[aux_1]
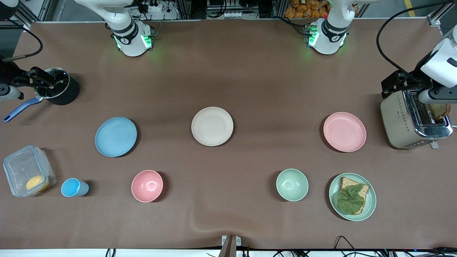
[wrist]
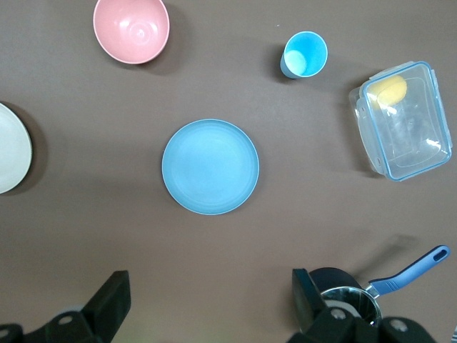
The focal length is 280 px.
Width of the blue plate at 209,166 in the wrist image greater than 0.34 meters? No
